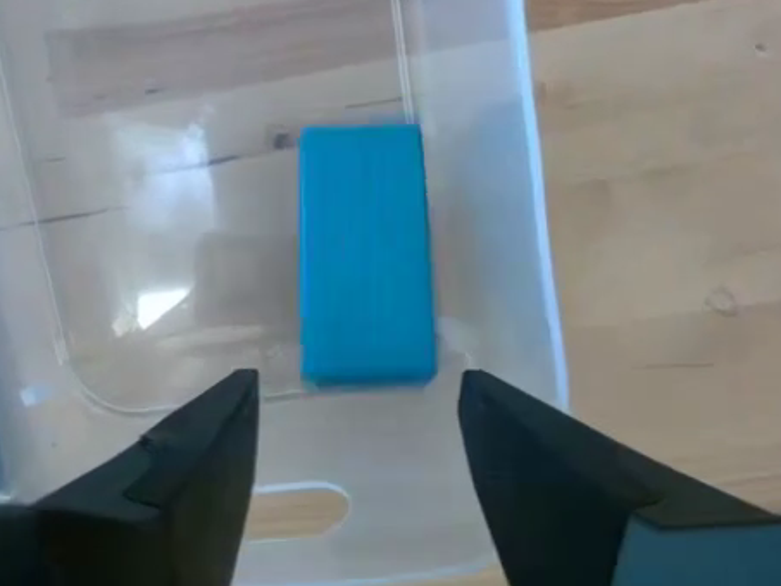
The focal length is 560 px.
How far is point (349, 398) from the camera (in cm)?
17.9
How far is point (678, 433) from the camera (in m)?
0.174
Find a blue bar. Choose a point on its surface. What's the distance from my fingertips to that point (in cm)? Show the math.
Where the fingertips would meet: pixel (369, 399), depth: about 11.0 cm
Blue bar: pixel (364, 254), depth: about 13.4 cm
Forward = object depth - fingertip depth = 13.4 - 11.0 = 2.4 cm
Right of the fingertips: about 0.1 cm
Down from the fingertips: about -3.0 cm
Straight-line distance = sqrt(forward^2 + right^2 + down^2) = sqrt(2.4^2 + 0.1^2 + (-3.0)^2) = 3.8 cm
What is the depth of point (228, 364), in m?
0.179
